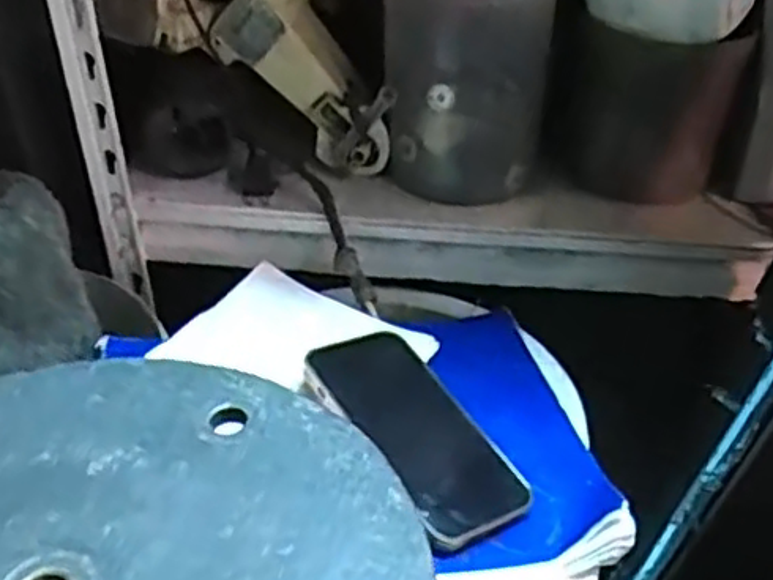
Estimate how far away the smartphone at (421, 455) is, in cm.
56.9
